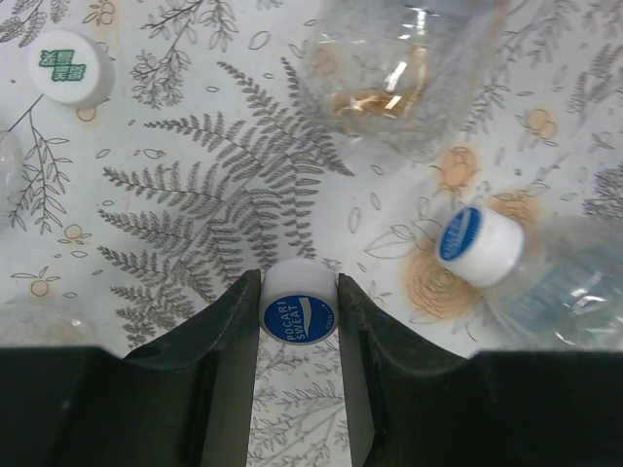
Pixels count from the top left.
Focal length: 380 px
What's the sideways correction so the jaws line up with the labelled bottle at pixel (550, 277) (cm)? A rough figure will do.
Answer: Right: 9 cm.
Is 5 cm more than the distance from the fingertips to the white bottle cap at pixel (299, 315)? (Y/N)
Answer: Y.
